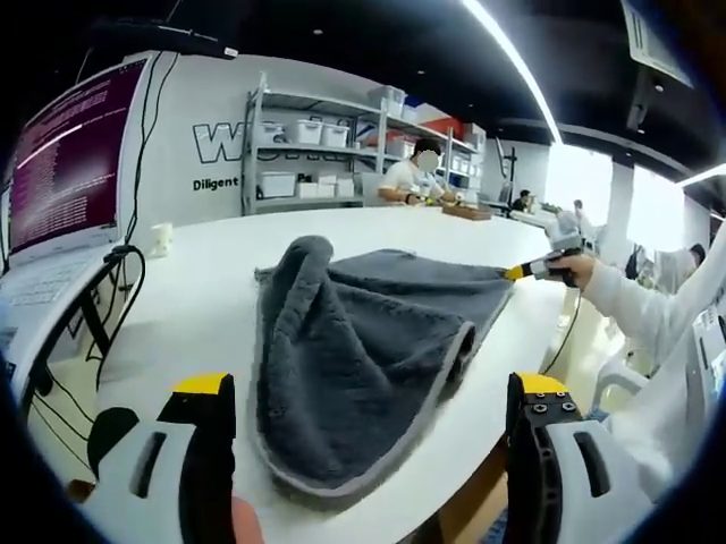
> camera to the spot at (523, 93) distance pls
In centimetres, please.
Approx. 259 cm
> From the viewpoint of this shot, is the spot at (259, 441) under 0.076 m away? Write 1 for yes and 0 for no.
0
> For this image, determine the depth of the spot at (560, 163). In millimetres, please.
Approx. 4075 mm
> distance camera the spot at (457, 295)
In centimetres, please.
Approx. 36 cm
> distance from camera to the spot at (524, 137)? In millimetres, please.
Approx. 4472 mm
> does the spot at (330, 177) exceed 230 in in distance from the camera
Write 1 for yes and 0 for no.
0
